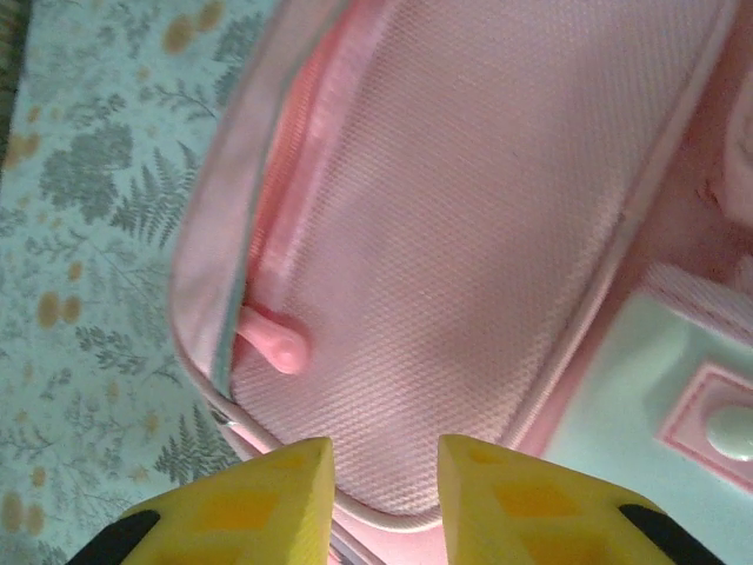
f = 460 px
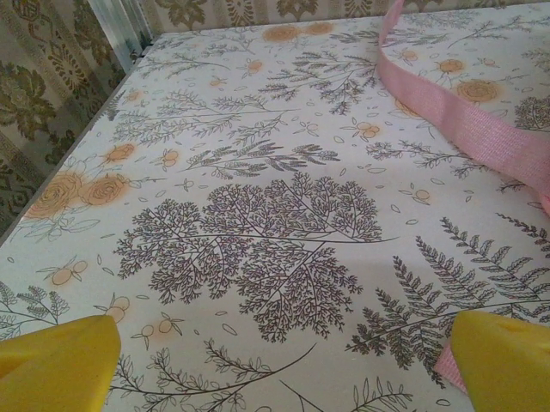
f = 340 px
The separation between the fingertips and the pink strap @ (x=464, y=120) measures 188 mm.
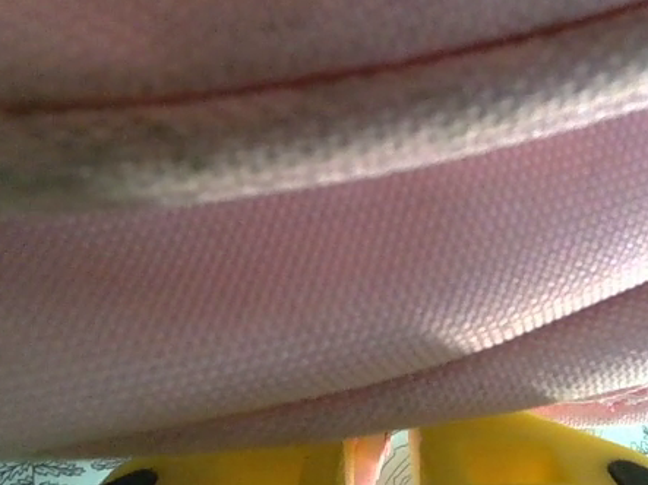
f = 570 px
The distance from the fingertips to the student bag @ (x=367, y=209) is 52 mm.
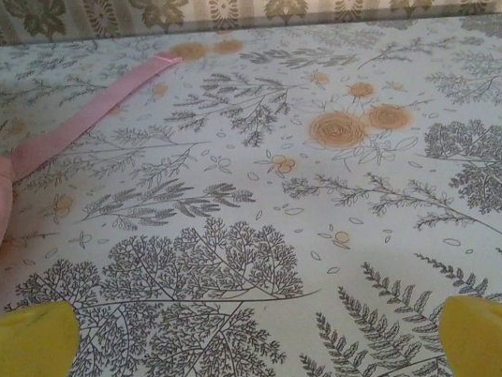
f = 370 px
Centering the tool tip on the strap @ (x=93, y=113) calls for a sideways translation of 133 mm to the left.
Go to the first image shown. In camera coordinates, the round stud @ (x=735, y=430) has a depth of 116 mm.
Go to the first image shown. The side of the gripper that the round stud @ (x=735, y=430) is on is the right.
